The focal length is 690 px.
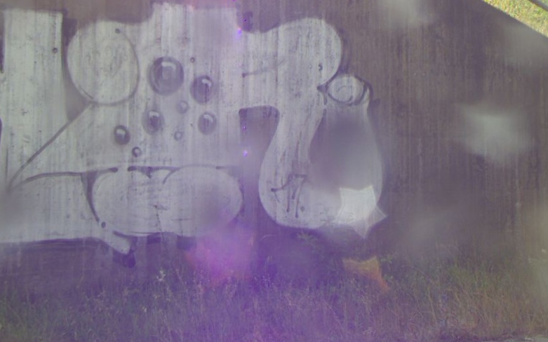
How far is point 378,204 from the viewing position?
6.76 m

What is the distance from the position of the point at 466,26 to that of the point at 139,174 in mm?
3711

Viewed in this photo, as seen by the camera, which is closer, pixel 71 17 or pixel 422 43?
pixel 71 17

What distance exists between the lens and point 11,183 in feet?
17.1

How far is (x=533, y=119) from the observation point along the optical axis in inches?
291

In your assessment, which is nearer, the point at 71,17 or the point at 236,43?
the point at 71,17

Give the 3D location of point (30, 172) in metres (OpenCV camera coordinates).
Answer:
(-1.89, 0.00, 5.30)

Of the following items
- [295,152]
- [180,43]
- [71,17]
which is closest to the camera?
[71,17]

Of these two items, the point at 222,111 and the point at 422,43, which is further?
the point at 422,43

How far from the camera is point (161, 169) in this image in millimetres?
5793

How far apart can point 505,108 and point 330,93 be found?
6.57ft

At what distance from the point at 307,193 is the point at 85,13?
250 centimetres

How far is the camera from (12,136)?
519cm

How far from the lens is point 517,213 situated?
7.32 meters

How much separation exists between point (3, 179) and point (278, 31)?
8.75 ft

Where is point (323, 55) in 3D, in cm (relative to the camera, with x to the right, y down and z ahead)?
(47, -104, 644)

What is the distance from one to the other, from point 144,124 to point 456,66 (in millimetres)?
3289

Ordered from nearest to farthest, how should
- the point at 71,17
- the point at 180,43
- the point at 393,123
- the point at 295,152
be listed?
the point at 71,17, the point at 180,43, the point at 295,152, the point at 393,123

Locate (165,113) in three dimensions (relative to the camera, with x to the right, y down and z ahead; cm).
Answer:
(-92, -47, 584)

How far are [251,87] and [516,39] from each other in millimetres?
3045

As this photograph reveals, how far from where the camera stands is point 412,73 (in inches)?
270

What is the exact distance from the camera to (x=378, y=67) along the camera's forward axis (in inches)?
264

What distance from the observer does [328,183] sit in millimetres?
6486
